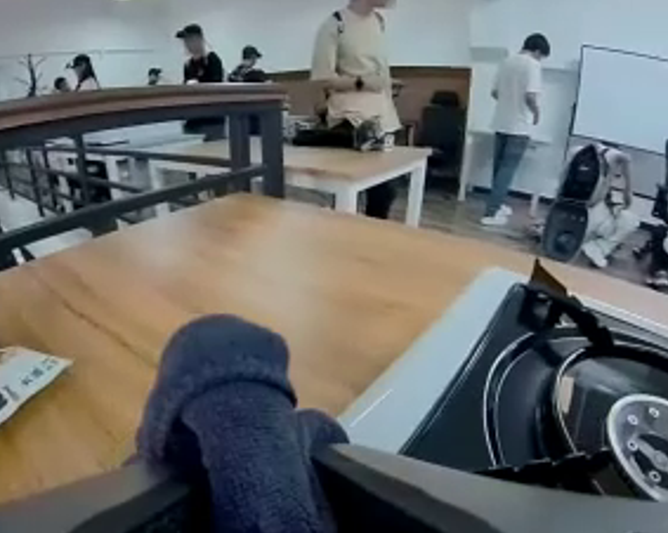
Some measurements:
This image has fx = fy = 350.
Depth to the surface at (55, 345), please. Use centimeters. Answer in a sentence. Seen from the camera, the surface at (55, 345) lies at a depth of 26 cm.
Depth check: is the surface at (36, 491) in front of the surface at (407, 163) from the camera's point of view? Reply YES or NO. YES.
How far from the camera would you say the surface at (126, 17) is in centimeters? Answer in a sentence. From where the picture was taken, the surface at (126, 17) is about 432 cm away.
Q: distance between the surface at (407, 163) and the surface at (126, 17) in centimeters? Answer in a sentence. The actual distance between the surface at (407, 163) and the surface at (126, 17) is close to 571 cm.
please estimate depth for the surface at (409, 501)
Use centimeters. Answer in a sentence. The camera is separated from the surface at (409, 501) by 7 cm.
I need to know if the surface at (527, 222) is closer than 250 cm to the camera. Reply YES or NO. NO.
Check: the surface at (570, 406) nearer than 26 cm to camera? Reply YES or NO. YES.
